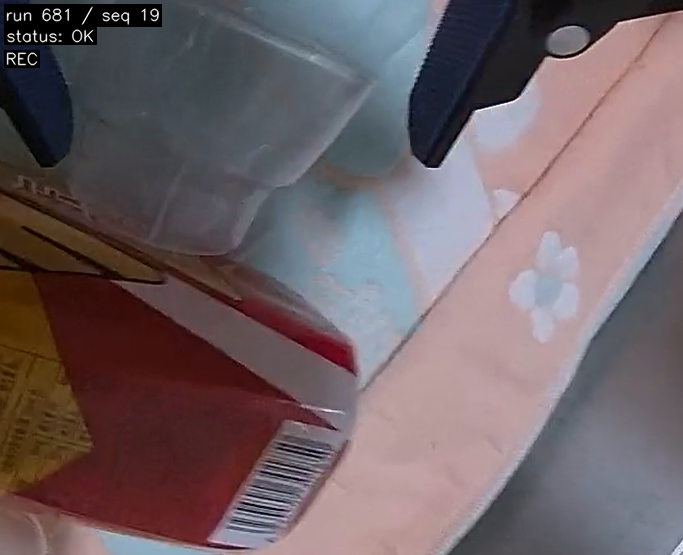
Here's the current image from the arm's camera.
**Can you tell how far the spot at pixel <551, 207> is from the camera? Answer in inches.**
about 9 inches

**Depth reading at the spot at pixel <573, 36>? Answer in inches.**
about 3 inches

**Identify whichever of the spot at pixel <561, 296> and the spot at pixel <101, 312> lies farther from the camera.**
the spot at pixel <561, 296>

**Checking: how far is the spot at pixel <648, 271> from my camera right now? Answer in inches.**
about 11 inches

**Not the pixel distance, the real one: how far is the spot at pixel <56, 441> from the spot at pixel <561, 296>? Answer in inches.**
about 8 inches

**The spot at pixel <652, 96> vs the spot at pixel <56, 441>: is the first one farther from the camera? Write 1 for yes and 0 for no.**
1

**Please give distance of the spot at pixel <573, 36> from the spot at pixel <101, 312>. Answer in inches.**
about 3 inches

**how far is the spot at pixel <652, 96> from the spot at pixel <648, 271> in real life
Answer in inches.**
about 3 inches

